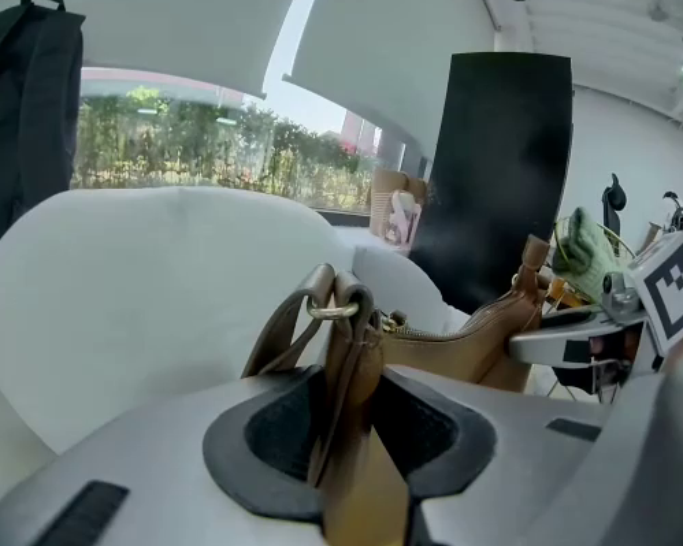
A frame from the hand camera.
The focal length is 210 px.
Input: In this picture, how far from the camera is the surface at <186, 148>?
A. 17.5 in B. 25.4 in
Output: A. 17.5 in
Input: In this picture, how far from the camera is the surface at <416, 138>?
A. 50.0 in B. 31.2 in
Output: B. 31.2 in
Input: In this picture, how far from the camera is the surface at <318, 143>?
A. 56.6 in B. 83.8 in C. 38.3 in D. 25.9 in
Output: D. 25.9 in
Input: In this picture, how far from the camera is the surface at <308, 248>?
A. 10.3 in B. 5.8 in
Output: A. 10.3 in
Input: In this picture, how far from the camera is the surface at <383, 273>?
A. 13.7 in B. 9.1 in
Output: A. 13.7 in
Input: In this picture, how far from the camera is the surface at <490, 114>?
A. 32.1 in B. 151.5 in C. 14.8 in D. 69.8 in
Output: C. 14.8 in
